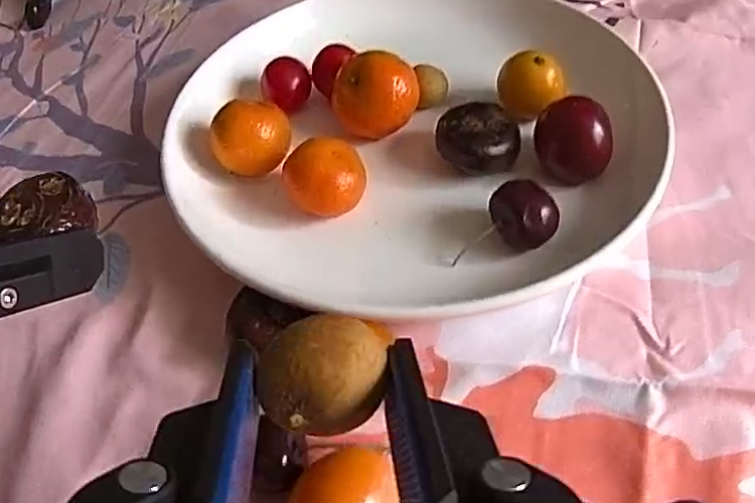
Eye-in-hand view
Is a rightward move in the image the correct choice for getting from the tan longan to the cherry seen at <523, 213>? Format: JSON
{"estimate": "yes"}
If the screen darkens row by row starting at the bottom, which of the cherry seen at <523, 213> or the tan longan goes dark first? Format: JSON
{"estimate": "the tan longan"}
If I put my fingers on the right side of the cherry seen at <523, 213>, from the camera's view, are they between the cherry seen at <523, 213> and the tan longan? Format: JSON
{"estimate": "no"}
